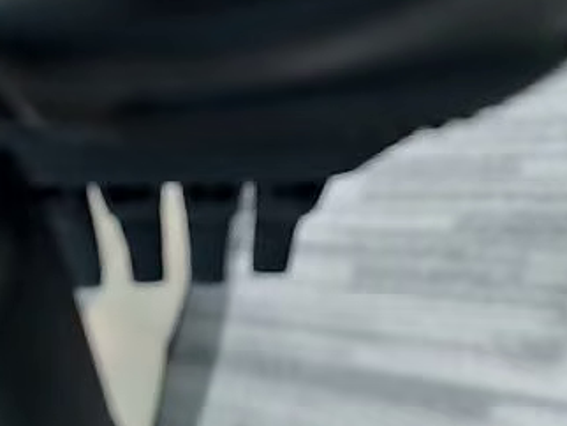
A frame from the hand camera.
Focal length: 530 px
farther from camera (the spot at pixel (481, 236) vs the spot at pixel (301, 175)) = The spot at pixel (481, 236)
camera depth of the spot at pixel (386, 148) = 67 mm
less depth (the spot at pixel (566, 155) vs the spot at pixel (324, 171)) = The spot at pixel (324, 171)
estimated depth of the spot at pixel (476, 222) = 655 mm
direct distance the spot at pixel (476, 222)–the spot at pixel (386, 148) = 623 mm
